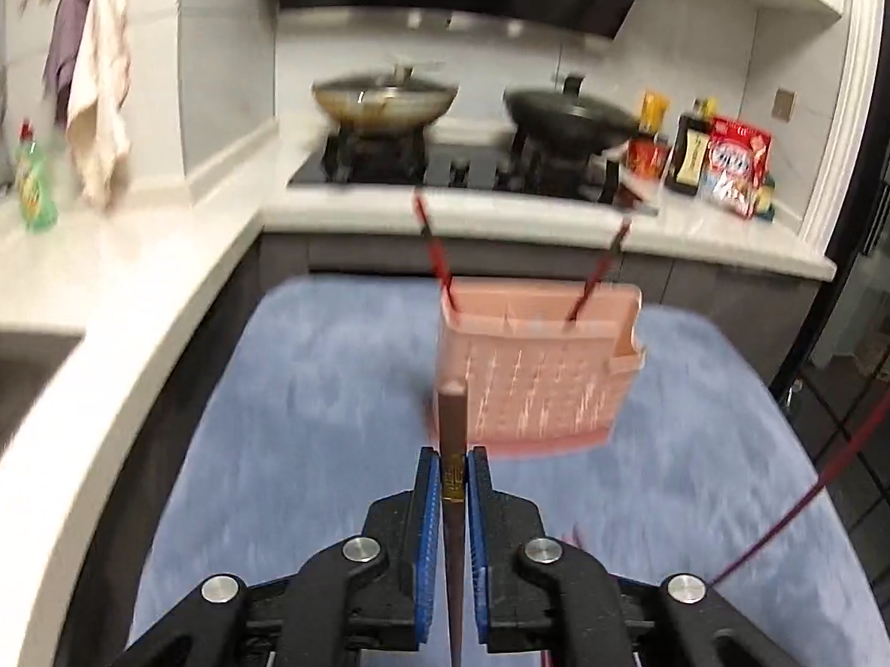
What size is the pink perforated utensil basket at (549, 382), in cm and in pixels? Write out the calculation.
Real span ≈ 16.1 cm
Opposite edges: (537, 452), (543, 281)
Apparent span = sqrt((543 - 537)^2 + (452 - 281)^2) = 171 px
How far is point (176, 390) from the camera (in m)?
0.470
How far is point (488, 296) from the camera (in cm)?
39.7
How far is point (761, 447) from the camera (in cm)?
45.7
